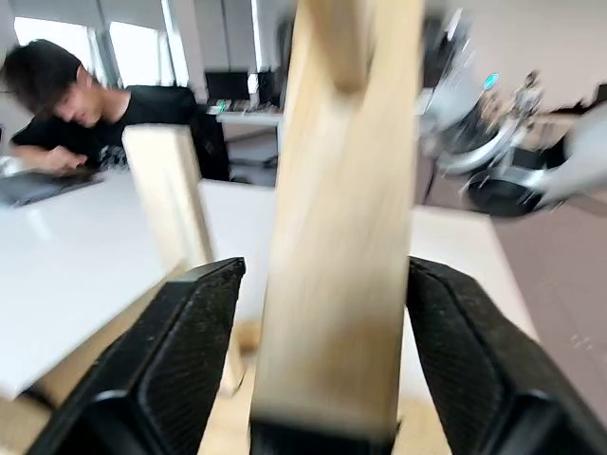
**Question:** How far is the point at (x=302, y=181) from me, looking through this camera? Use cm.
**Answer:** Its depth is about 9.0 cm.

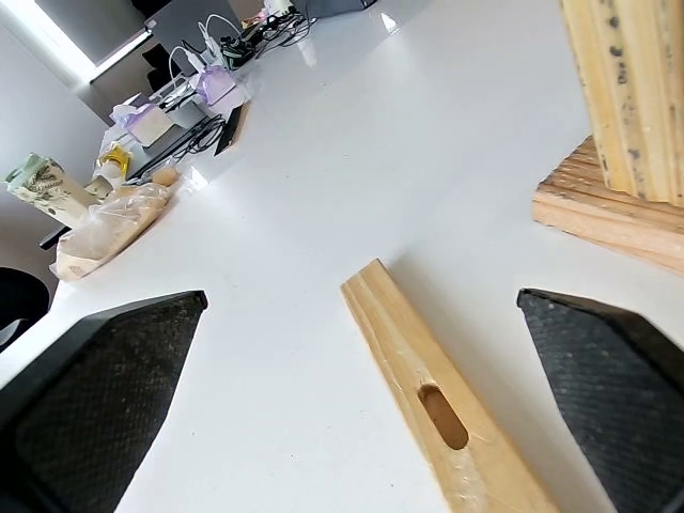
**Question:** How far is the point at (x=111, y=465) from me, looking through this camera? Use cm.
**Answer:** Its depth is about 6.1 cm.

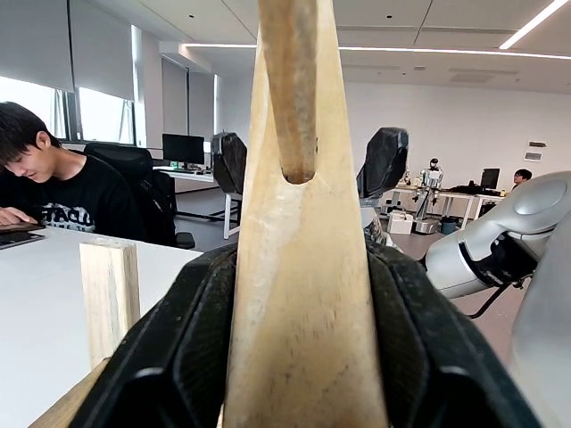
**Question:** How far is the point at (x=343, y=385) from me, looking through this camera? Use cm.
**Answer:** Its depth is about 6.1 cm.

